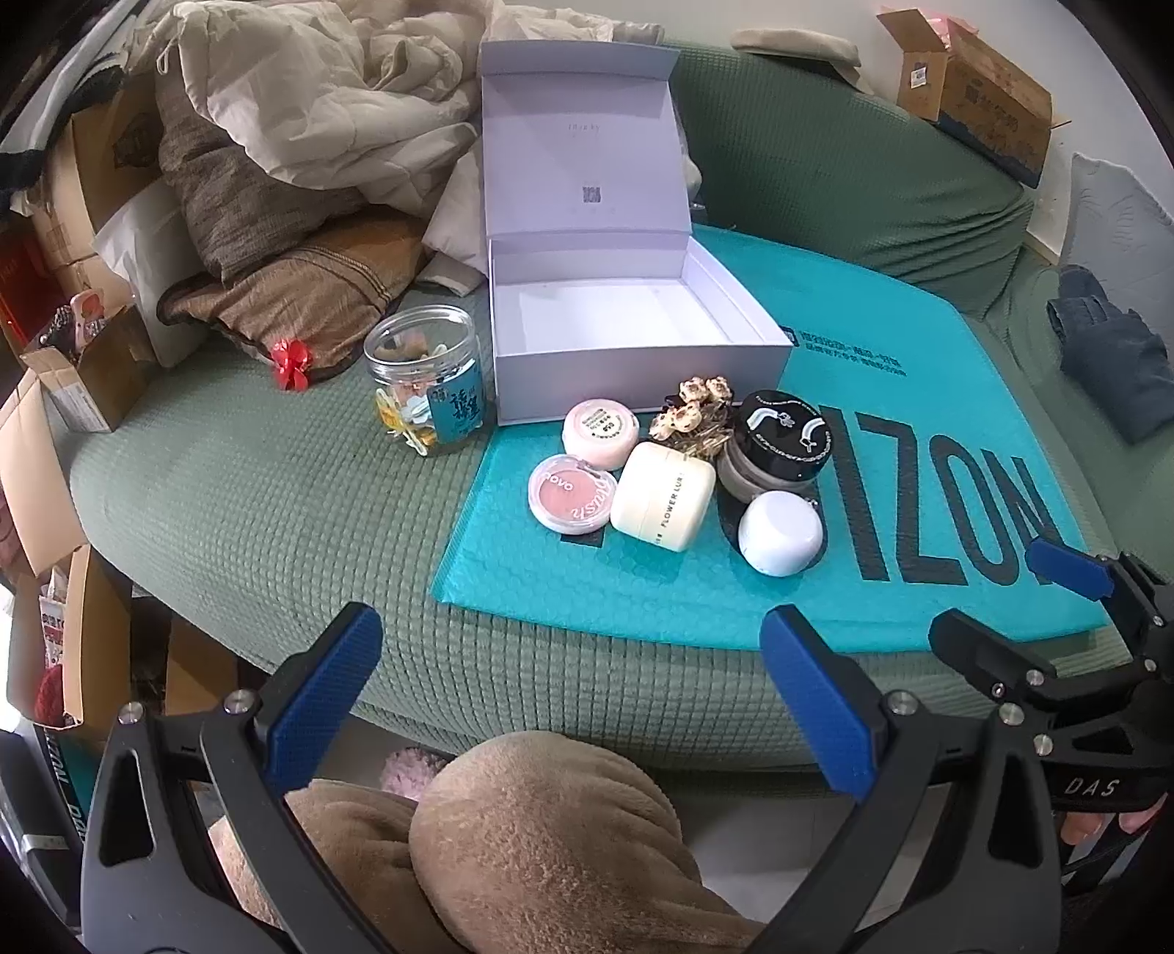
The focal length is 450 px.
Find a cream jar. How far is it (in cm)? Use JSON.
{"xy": [666, 488], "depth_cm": 22.1}
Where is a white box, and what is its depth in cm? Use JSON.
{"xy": [605, 296], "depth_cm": 43.0}
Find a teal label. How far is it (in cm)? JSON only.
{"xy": [458, 398], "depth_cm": 27.5}
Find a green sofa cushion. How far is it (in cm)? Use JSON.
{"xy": [805, 160], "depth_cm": 50.6}
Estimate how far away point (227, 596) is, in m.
0.249
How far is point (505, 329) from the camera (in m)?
0.386
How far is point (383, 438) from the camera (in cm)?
30.9
